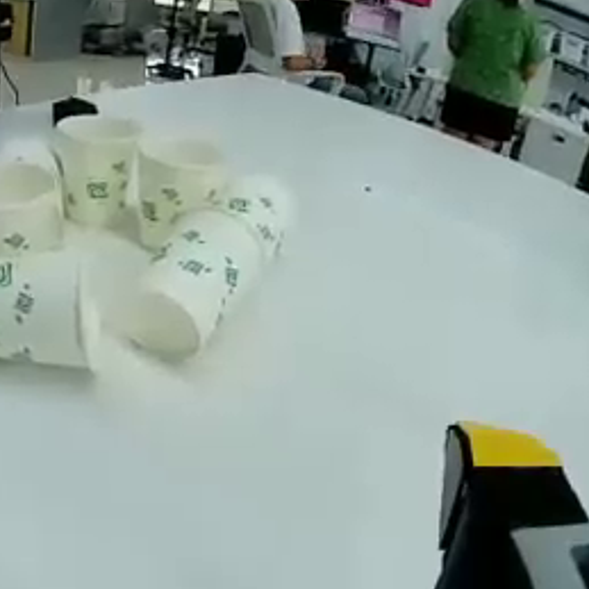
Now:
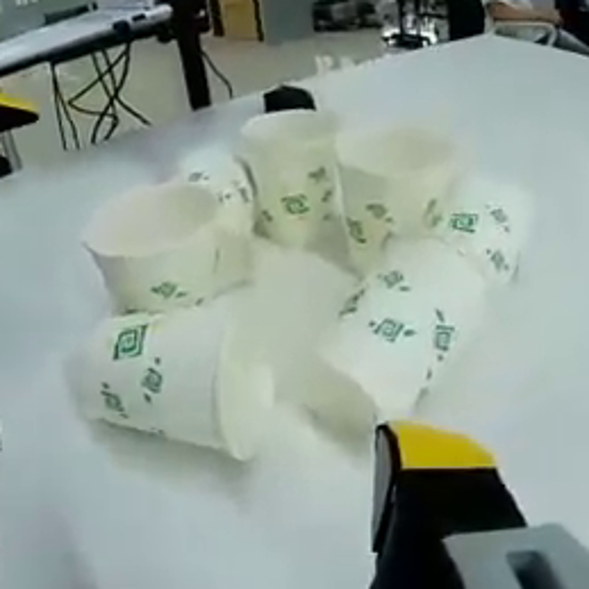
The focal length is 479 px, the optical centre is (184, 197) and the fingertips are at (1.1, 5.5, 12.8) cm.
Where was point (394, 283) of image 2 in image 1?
[192, 238]
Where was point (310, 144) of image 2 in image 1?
[117, 141]
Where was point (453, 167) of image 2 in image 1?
[232, 165]
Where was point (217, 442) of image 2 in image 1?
[79, 356]
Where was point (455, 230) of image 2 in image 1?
[233, 210]
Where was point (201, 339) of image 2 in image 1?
[60, 273]
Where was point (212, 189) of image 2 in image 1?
[43, 168]
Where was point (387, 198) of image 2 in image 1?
[178, 185]
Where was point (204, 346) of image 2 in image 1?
[63, 279]
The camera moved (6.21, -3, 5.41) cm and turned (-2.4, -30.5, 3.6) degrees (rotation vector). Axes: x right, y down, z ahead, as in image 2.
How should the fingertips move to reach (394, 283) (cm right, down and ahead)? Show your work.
Same point in image 1: (192, 238)
Lens distortion: too large to triangulate
Depth ~ 19.9 cm
Right of the camera ~ 9.5 cm
Down from the camera ~ 3.9 cm
From the fingertips = (right, down, depth) - fingertips = (9.5, 3.9, 19.9) - (1.1, 5.5, 12.8) = (8.4, -1.6, 7.1) cm
If I closed now, would that point be between the fingertips? no
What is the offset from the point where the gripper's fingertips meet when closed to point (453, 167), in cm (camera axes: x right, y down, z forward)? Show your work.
Same point in image 1: (232, 165)
Lens distortion: too large to triangulate
Depth ~ 25.3 cm
Right of the camera ~ 16.1 cm
Down from the camera ~ -1.8 cm
From the fingertips = (right, down, depth) - fingertips = (16.1, -1.8, 25.3) - (1.1, 5.5, 12.8) = (15.0, -7.3, 12.5) cm
If I closed now, would that point be between the fingertips? no
